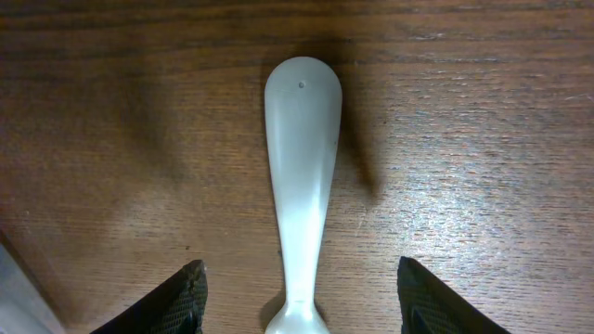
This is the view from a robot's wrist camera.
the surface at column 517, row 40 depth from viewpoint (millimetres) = 78
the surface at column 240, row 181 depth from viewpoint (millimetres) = 109
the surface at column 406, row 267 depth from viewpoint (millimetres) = 87
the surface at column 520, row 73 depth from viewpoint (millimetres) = 82
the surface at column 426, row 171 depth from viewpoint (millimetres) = 99
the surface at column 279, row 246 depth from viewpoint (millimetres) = 123
